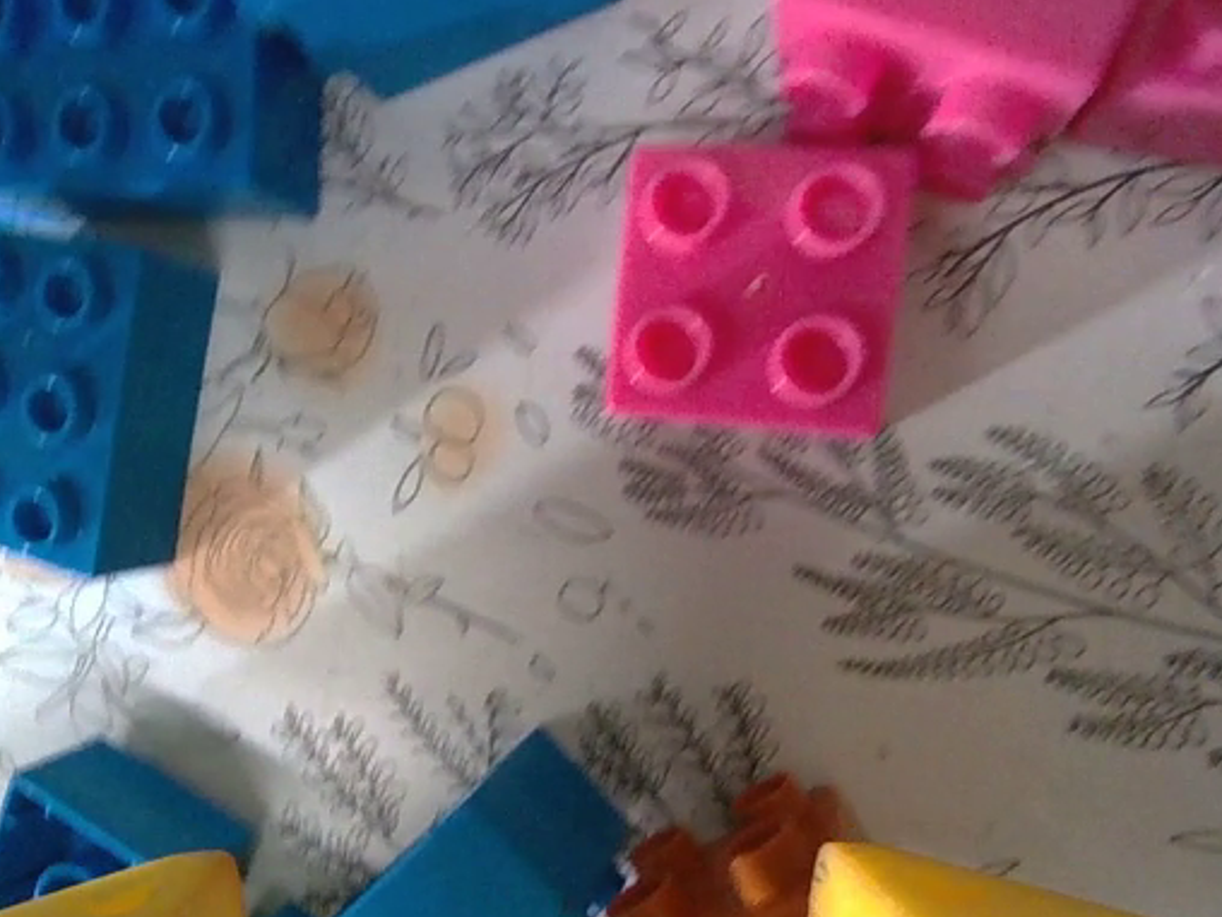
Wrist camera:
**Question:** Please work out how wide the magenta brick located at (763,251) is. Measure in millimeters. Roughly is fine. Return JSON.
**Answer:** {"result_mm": 31}

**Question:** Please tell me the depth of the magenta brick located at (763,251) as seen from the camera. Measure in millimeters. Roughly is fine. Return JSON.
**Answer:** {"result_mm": 104}

